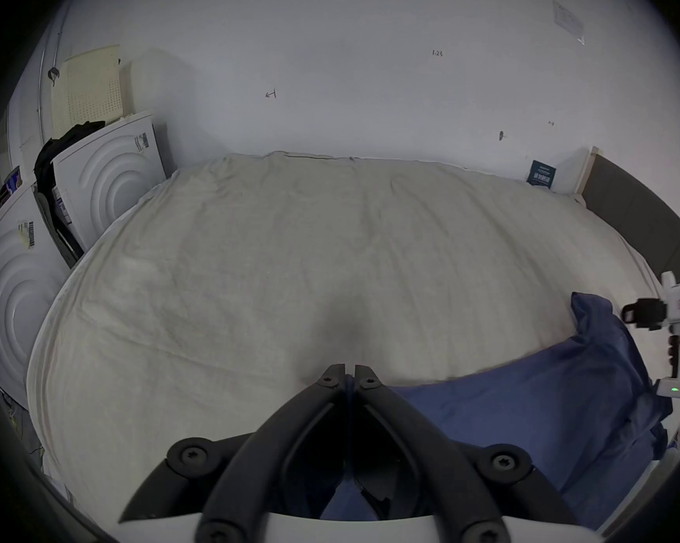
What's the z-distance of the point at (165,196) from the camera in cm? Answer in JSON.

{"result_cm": 54.8}

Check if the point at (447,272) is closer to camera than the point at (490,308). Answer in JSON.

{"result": false}

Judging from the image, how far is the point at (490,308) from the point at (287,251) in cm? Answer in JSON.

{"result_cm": 31.2}

